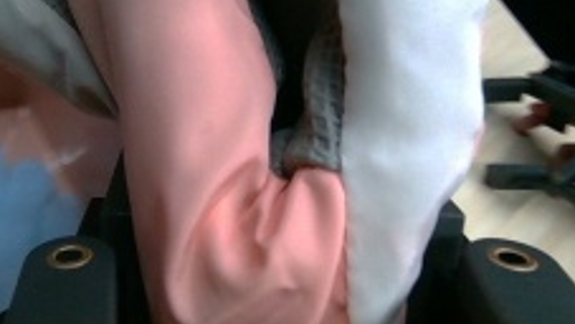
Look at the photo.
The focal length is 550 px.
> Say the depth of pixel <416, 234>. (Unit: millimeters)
73 mm
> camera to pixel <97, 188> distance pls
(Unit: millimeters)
246 mm
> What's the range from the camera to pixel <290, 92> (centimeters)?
8.4 cm
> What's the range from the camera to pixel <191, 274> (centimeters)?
6.8 cm
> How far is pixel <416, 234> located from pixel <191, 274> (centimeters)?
2.9 cm
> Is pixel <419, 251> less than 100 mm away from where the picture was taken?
yes
